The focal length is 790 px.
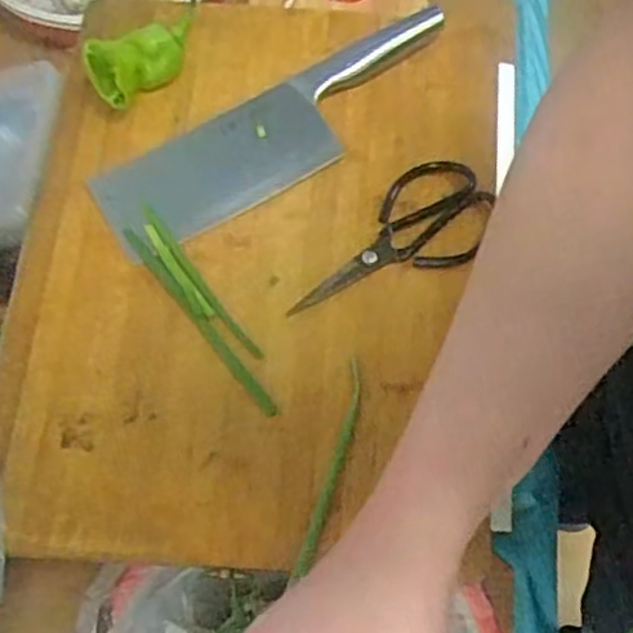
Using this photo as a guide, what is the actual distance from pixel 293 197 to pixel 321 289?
0.082 metres

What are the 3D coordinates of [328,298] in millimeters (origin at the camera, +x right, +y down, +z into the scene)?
(9, -12, 575)

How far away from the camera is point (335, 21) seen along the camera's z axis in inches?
27.32

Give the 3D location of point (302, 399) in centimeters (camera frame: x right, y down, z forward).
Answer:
(-0.9, 5.7, 54.5)

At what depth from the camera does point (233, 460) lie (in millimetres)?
528

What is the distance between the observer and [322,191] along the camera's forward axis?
619 mm

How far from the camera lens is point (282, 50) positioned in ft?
2.239

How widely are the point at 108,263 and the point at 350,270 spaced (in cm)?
17.8

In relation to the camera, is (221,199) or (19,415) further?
(221,199)

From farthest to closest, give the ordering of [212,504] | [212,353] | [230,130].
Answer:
[230,130], [212,353], [212,504]

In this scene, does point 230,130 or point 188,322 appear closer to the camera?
point 188,322

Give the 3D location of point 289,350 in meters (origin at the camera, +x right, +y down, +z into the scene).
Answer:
(-0.018, 0.025, 0.563)

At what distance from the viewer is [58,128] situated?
0.662 m

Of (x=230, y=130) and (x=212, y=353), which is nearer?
(x=212, y=353)

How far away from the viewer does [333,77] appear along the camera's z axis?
2.144 ft

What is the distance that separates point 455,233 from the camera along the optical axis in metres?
0.589

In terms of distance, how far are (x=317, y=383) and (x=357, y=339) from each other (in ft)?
0.135

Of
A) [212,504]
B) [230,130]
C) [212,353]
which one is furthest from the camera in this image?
[230,130]

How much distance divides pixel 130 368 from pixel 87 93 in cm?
23.7

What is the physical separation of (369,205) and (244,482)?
23.6 cm

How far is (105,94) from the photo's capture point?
636 millimetres

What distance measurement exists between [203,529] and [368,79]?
1.236ft

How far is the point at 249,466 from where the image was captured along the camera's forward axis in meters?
0.526
